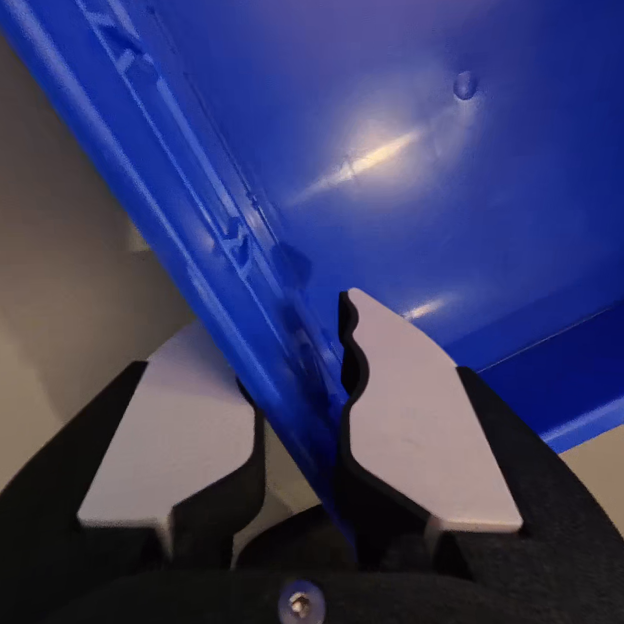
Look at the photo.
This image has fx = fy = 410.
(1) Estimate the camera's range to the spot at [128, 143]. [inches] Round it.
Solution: 3 in
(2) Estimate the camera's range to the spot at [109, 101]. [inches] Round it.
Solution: 3 in
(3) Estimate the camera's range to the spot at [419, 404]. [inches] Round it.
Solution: 3 in
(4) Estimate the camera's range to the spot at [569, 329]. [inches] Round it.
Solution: 8 in
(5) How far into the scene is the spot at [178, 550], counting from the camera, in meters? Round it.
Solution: 0.06 m
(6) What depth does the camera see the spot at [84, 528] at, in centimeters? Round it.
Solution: 6 cm
